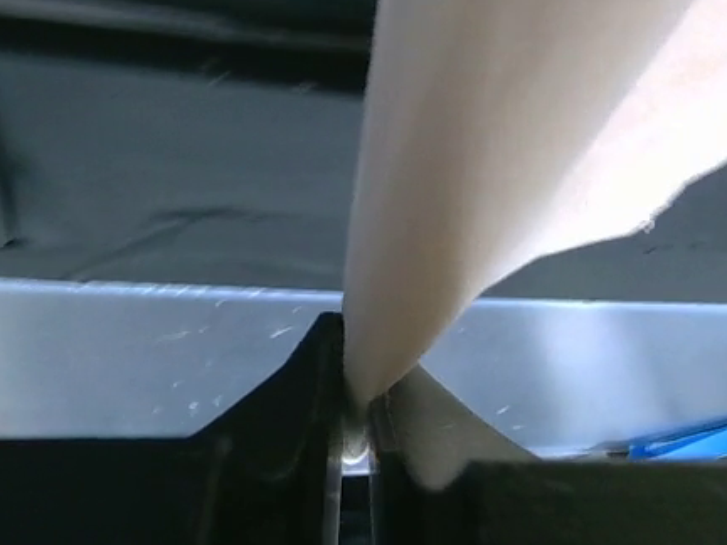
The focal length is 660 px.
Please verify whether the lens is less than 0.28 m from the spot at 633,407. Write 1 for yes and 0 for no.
0

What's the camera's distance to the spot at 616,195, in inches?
9.0 in.

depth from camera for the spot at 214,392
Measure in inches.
15.3 in.

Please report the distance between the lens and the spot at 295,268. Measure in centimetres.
24.9 cm.

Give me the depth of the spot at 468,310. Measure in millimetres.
309 mm.

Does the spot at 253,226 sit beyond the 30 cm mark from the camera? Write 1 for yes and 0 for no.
0

